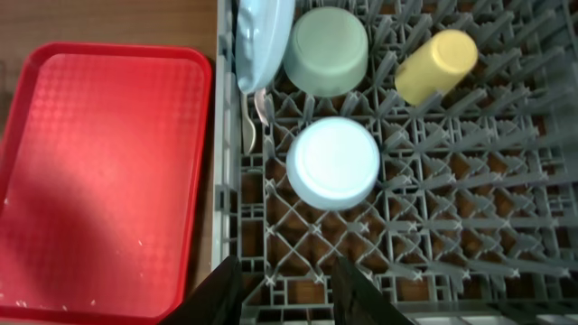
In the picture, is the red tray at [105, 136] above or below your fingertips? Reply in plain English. The red tray at [105, 136] appears above the fingertips in the picture.
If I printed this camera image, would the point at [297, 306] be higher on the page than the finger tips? No.
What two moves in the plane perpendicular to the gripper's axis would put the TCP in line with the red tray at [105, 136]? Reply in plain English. The gripper should go 27.8 cm to the left and 7.8 cm down.
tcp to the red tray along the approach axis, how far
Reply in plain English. I'd say 34.5 cm.
